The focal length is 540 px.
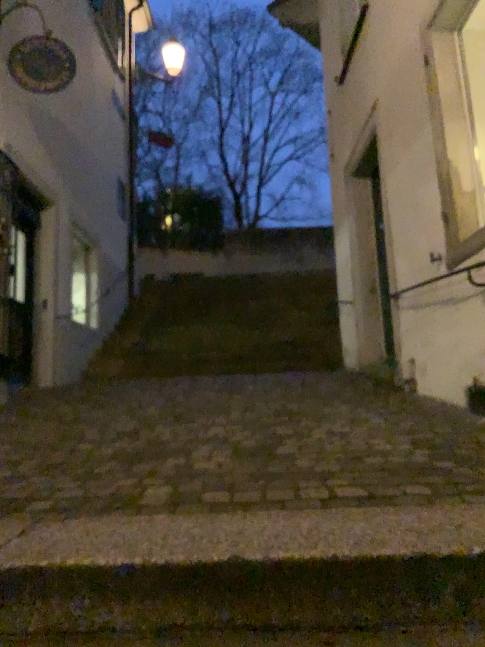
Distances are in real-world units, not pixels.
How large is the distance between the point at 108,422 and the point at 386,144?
3.10 meters

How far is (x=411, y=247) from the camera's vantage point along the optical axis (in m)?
4.18

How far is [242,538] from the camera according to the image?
1343 mm

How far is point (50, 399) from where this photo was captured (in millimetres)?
4320

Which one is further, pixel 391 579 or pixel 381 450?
pixel 381 450

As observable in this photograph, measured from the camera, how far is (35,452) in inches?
98.9

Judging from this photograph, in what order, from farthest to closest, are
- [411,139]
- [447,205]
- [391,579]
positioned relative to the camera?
[411,139]
[447,205]
[391,579]

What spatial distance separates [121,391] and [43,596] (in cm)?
332

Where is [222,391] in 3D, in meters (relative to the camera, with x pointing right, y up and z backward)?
(-0.15, -0.59, -4.30)

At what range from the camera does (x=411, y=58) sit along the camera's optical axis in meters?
3.84

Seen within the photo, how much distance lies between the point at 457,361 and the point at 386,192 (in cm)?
177

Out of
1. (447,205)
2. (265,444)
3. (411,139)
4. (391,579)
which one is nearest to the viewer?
(391,579)

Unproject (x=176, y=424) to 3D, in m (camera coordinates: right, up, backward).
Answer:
(-0.36, -0.60, -3.05)

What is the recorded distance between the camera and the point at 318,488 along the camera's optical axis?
1.76 m

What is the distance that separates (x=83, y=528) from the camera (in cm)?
147

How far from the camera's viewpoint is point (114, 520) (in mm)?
1519

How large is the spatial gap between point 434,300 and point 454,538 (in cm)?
265

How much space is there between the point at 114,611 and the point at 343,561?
1.75 ft

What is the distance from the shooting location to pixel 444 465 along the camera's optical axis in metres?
1.96

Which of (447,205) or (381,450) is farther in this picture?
(447,205)

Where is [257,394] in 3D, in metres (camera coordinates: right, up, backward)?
(0.12, -0.58, -4.09)

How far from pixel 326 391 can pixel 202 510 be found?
2.65 metres

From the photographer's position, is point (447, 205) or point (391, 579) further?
point (447, 205)
